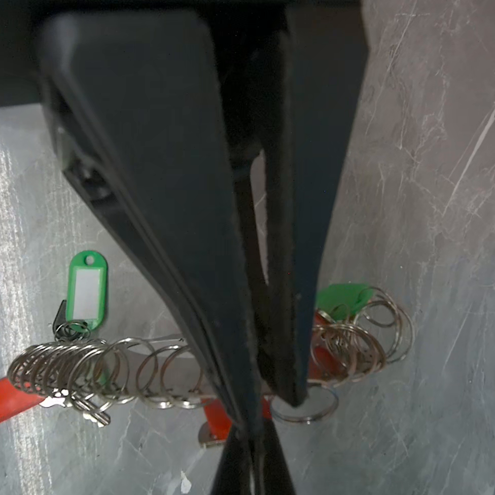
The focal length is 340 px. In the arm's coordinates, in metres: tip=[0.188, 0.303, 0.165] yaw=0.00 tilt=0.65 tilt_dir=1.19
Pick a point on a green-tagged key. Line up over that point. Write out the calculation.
Green-tagged key: at (89, 267)
Where the gripper would land: (188, 347)
Offset right in the picture ≈ -0.065 m
Offset up in the picture ≈ 0.051 m
Picture right, in the arm's axes = (cos(yaw), sin(yaw)) = (cos(0.00), sin(0.00)) = (1.000, 0.000)
Picture up, in the arm's axes = (-sin(yaw), cos(yaw)) = (0.000, 1.000)
Move = offset right × picture right + offset up × picture up = -0.065 × (1.000, 0.000) + 0.051 × (0.000, 1.000) = (-0.065, 0.051) m
Target = tip + move = (0.188, 0.303) + (-0.065, 0.051) = (0.123, 0.354) m
Length of the move = √((-0.065)² + 0.051²) = 0.083 m
Lined up already (within 0.02 m)? 0.083 ≥ 0.02, so no
